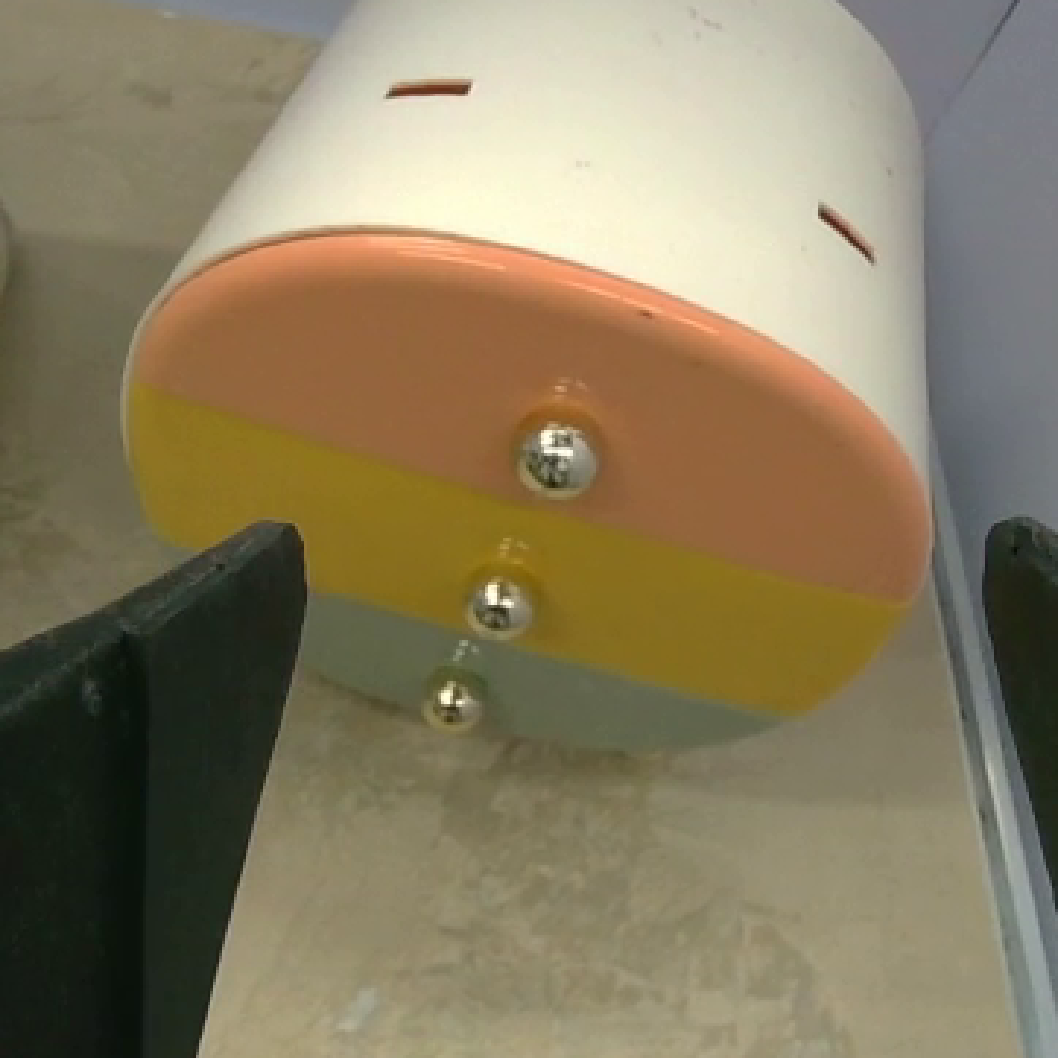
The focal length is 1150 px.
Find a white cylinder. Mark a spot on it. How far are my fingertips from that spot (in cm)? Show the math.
Where the fingertips would meet: pixel (642, 544), depth ≈ 15.0 cm
White cylinder: pixel (588, 185), depth ≈ 26.4 cm
Forward = object depth - fingertip depth = 26.4 - 15.0 = 11.4 cm
Right of the fingertips ≈ -1.3 cm
Down from the fingertips ≈ -7.0 cm
Straight-line distance = √(forward² + right² + down²) = √(11.4² + (-1.3)² + (-7.0)²) = 13.4 cm
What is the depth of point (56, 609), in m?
0.425
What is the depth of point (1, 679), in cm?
9.3
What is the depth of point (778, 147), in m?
0.300
